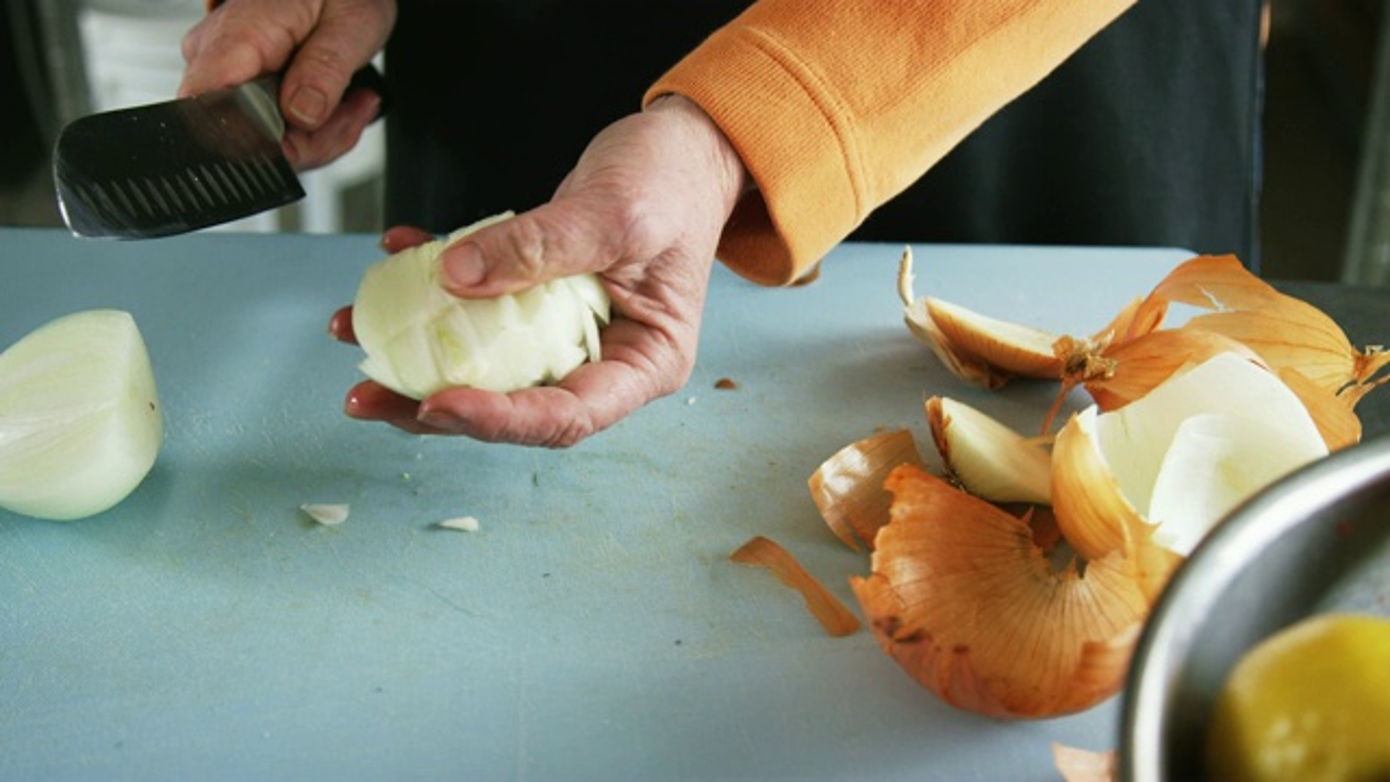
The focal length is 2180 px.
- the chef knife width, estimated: 4.9 cm
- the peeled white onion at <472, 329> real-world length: 8.7 cm
